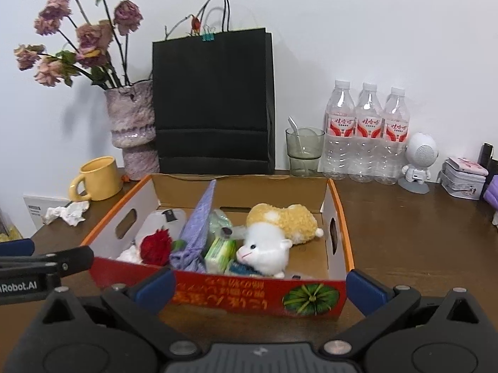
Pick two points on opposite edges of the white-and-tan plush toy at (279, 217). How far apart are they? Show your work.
Physical size ≈ 10.8 cm
Endpoints: (252, 207), (323, 234)
Size in the image = √((323 - 252)² + (234 - 207)²) = 76 px
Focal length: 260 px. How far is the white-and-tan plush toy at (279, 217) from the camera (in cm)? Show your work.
Distance = focal length × physical size / size in the image = 260 × 10.8 / 76 = 36.9 cm
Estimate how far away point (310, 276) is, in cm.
33.7
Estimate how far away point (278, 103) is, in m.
0.57
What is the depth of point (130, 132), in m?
0.53
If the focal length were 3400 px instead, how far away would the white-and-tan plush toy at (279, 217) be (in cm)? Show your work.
Distance = focal length × physical size / size in the image = 3400 × 10.8 / 76 = 483.2 cm
